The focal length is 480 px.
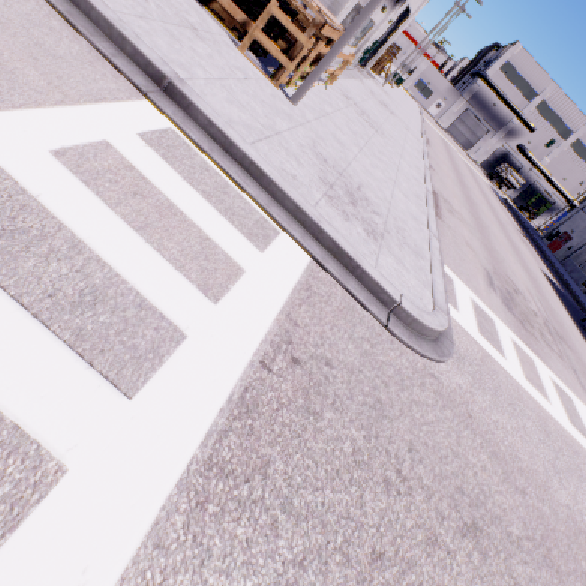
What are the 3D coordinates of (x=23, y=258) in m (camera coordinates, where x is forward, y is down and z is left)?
(3.07, -0.22, 1.74)

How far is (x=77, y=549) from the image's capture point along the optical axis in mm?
2208

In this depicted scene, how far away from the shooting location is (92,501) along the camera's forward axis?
7.85 ft

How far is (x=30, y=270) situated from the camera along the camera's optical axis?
3048 mm

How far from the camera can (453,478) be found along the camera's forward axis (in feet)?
16.7

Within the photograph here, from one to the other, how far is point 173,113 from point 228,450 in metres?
4.53

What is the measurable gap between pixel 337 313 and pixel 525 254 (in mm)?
28036

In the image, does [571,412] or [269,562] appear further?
[571,412]

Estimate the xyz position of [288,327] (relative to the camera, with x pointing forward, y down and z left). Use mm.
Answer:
(4774, 344, 48)

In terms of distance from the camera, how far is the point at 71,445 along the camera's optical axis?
8.20ft

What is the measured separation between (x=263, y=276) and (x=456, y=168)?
119 feet

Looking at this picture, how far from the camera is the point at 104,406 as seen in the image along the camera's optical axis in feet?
9.12

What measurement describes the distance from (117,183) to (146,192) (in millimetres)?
301

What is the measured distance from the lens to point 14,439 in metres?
2.33

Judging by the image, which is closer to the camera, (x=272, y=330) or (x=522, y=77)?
(x=272, y=330)

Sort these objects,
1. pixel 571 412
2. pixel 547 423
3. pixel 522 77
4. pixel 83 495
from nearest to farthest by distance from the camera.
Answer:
pixel 83 495 < pixel 547 423 < pixel 571 412 < pixel 522 77

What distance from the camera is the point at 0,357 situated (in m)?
2.54

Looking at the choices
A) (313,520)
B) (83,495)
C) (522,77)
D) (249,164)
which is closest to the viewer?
(83,495)

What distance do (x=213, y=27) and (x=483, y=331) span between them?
843 cm

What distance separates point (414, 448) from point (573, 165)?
84804 mm

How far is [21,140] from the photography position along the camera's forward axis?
3814mm

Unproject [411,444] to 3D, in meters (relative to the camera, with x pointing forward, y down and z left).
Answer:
(4.95, 1.56, -1.22)

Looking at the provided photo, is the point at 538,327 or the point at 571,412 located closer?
the point at 571,412
